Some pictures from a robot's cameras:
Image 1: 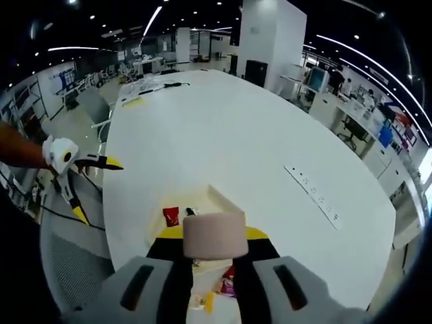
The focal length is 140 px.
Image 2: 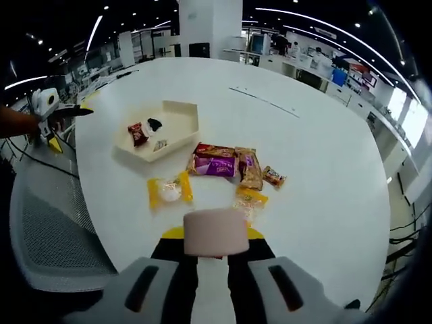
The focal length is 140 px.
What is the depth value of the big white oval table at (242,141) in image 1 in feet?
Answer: around 1.7 ft
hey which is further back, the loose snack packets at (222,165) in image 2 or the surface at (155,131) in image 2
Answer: the surface at (155,131) in image 2
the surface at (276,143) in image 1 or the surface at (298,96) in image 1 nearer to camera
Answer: the surface at (276,143) in image 1
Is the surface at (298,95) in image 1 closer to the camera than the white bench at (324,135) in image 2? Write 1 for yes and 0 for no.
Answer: 0
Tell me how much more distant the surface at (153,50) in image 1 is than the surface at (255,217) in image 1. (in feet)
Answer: around 12.9 ft
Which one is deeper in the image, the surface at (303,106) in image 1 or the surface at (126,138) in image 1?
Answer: the surface at (303,106) in image 1
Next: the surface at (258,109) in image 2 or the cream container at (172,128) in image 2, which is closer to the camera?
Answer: the cream container at (172,128) in image 2
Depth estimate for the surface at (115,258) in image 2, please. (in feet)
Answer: around 0.5 ft
